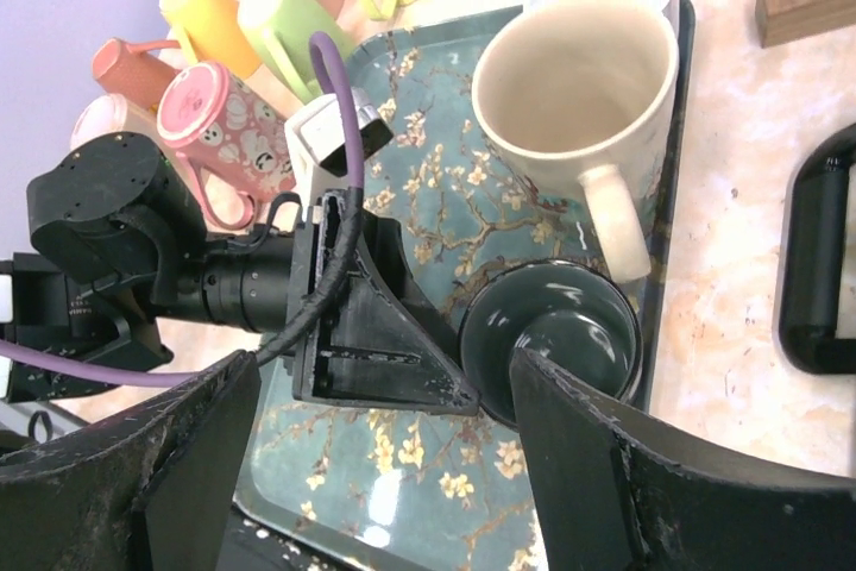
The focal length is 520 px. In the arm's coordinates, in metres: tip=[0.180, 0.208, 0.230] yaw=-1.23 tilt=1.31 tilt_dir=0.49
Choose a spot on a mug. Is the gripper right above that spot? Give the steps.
Mug: at (577, 66)
Going straight down, the gripper lands at: (554, 439)
Offset right in the image ≈ 0.059 m
Offset up in the image ≈ 0.184 m
Image right, in the arm's axes = (cos(yaw), sin(yaw)) = (cos(-1.23), sin(-1.23)) = (0.334, -0.942)
Image up, in the arm's axes = (-sin(yaw), cos(yaw)) = (0.942, 0.334)
Move = offset right × image right + offset up × image up = 0.059 × (0.334, -0.942) + 0.184 × (0.942, 0.334) = (0.193, 0.006) m
Target = tip + move = (0.180, 0.208) + (0.193, 0.006) = (0.373, 0.214) m
Length of the move = √(0.193² + 0.006²) = 0.193 m
Lined up (within 0.02 m)? 0.193 ≥ 0.02, so no
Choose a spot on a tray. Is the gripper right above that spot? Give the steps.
Tray: at (395, 487)
Going straight down, the gripper lands at: (554, 439)
Offset right in the image ≈ -0.115 m
Offset up in the image ≈ -0.026 m
Image right, in the arm's axes = (cos(yaw), sin(yaw)) = (cos(-1.23), sin(-1.23)) = (0.334, -0.942)
Image up, in the arm's axes = (-sin(yaw), cos(yaw)) = (0.942, 0.334)
Move = offset right × image right + offset up × image up = -0.115 × (0.334, -0.942) + (-0.026) × (0.942, 0.334) = (-0.063, 0.100) m
Target = tip + move = (0.180, 0.208) + (-0.063, 0.100) = (0.117, 0.308) m
Length of the move = √((-0.063)² + 0.100²) = 0.118 m
Lined up (within 0.02 m)? 0.118 ≥ 0.02, so no
